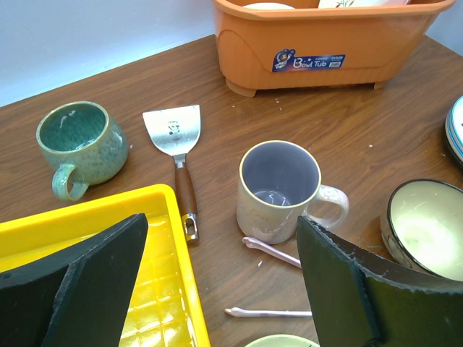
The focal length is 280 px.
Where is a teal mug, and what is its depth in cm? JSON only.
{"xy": [65, 144], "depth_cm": 40.7}
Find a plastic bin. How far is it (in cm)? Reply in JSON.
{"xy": [306, 46], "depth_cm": 42.8}
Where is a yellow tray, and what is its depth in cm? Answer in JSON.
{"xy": [164, 316], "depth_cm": 32.1}
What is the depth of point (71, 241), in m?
0.361
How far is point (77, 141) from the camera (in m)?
0.425
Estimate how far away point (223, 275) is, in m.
0.350
